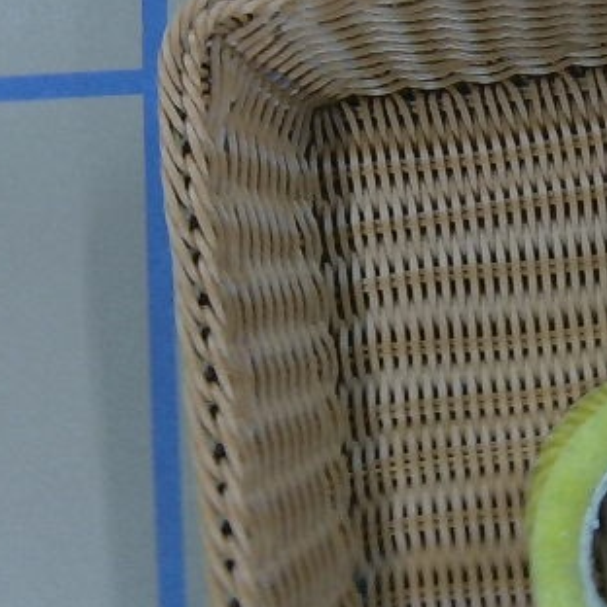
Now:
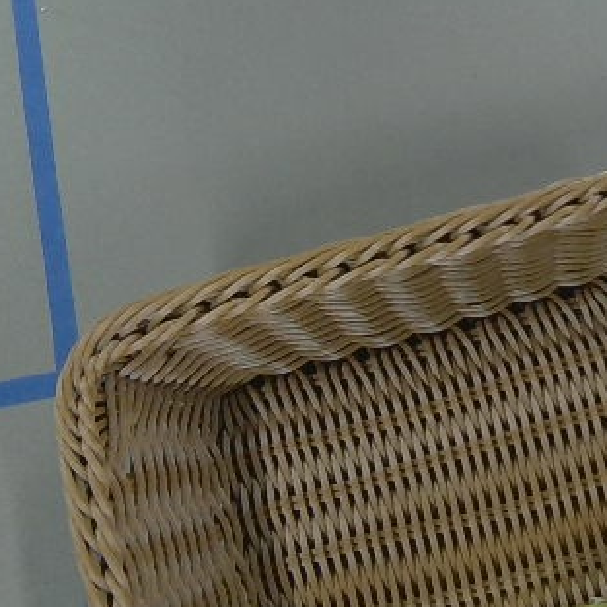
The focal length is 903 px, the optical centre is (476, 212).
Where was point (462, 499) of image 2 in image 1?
[551, 244]
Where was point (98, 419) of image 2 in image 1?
[202, 79]
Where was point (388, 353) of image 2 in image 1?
[491, 90]
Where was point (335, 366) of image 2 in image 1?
[435, 96]
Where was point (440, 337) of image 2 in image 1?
[547, 81]
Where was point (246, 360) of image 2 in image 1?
[347, 67]
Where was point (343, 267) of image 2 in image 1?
out of view
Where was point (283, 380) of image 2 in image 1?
[379, 102]
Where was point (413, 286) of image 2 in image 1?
[536, 2]
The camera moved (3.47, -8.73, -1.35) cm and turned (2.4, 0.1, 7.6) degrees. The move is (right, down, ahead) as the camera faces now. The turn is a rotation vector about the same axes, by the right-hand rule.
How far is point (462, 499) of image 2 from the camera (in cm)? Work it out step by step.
In image 1: (551, 244)
Lens distortion: small
Without the rotation = (551, 244) rotated by (-2.4, -0.1, -7.6) degrees = (556, 272)
Shift in y = 272 - 499 = -227 px
Pixels from centre = 272 - 212 = 60 px
Depth = (focal length * move down - pixels from centre * move ahead) / shift = (903 * (-8.73) - 60 * (-1.35)) / (-227) = (-7883.19 - (-81)) / (-227) = -7802.19 / (-227) = 34.4 cm
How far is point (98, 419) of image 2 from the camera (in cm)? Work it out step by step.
In image 1: (202, 79)
Lens distortion: small
Without the rotation = (202, 79) rotated by (-2.4, -0.1, -7.6) degrees = (189, 155)
Shift in y = 155 - 419 = -264 px
Pixels from centre = 155 - 212 = -57 px
Depth = (focal length * move down - pixels from centre * move ahead) / shift = (903 * (-8.73) - (-57) * (-1.35)) / (-264) = (-7883.19 - 76.95) / (-264) = -7960.14 / (-264) = 30.2 cm
